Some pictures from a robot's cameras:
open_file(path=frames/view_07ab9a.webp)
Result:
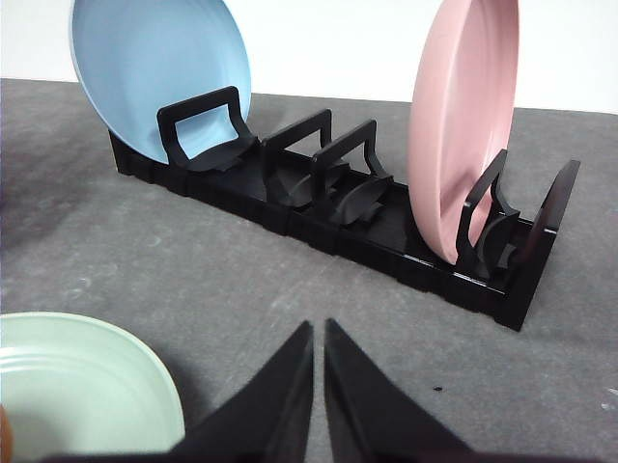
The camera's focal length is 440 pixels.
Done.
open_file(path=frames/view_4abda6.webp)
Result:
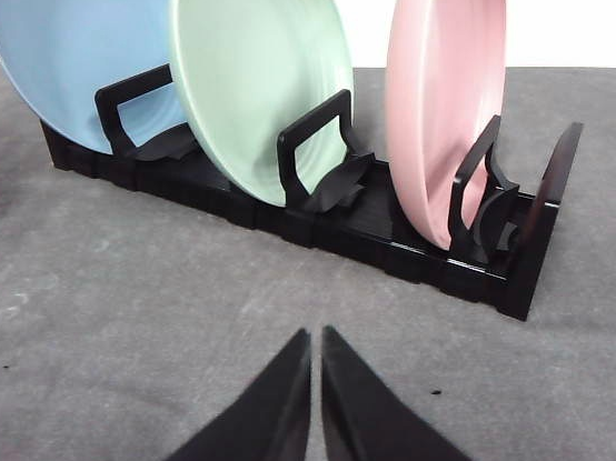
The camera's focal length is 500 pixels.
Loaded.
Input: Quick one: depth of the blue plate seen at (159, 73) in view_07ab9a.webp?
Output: 43.5 cm
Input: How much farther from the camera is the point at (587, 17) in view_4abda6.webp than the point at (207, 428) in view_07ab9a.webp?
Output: 55.9 cm
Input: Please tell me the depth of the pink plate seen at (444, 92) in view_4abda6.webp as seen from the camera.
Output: 34.4 cm
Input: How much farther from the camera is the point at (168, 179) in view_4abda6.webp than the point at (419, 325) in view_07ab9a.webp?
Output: 10.5 cm
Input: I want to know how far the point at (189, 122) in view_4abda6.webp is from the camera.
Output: 30.0 cm
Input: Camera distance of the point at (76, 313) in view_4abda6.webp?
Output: 29.7 cm
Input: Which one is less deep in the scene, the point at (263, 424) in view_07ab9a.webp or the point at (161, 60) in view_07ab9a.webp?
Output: the point at (263, 424) in view_07ab9a.webp
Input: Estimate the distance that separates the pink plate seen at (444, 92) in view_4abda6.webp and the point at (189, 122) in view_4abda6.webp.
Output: 17.3 cm
